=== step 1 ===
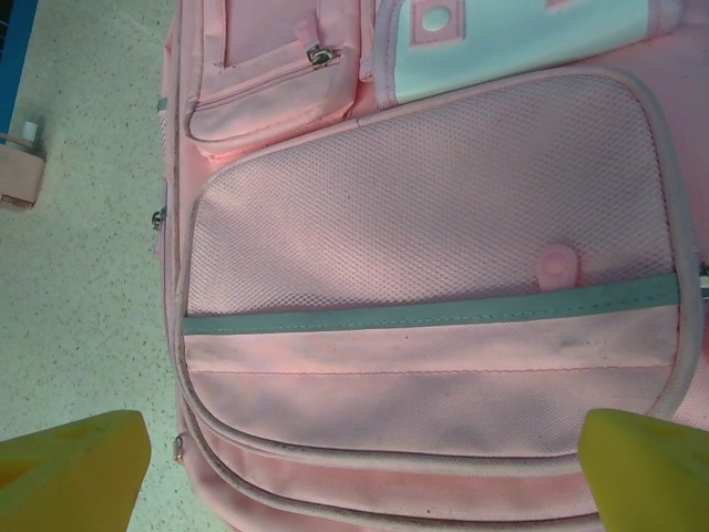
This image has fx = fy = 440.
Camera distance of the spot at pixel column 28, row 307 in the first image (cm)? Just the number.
45.5
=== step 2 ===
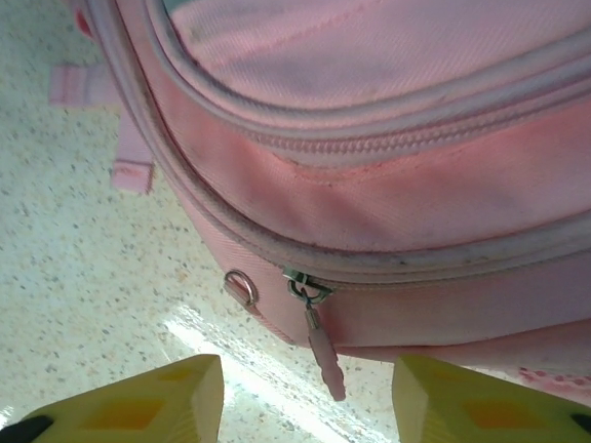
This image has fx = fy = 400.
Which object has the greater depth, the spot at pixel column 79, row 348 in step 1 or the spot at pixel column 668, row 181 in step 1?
spot at pixel column 79, row 348 in step 1
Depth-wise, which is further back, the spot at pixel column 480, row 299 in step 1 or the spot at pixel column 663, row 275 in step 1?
spot at pixel column 480, row 299 in step 1
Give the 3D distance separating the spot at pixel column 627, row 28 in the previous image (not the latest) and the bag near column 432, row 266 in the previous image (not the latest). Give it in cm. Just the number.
11.6
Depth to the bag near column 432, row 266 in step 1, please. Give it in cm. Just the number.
17.5
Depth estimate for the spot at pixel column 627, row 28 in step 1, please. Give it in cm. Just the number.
16.3
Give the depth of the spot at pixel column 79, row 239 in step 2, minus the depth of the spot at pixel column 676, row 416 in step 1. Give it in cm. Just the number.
9.9
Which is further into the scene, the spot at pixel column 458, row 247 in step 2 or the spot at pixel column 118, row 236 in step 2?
spot at pixel column 118, row 236 in step 2
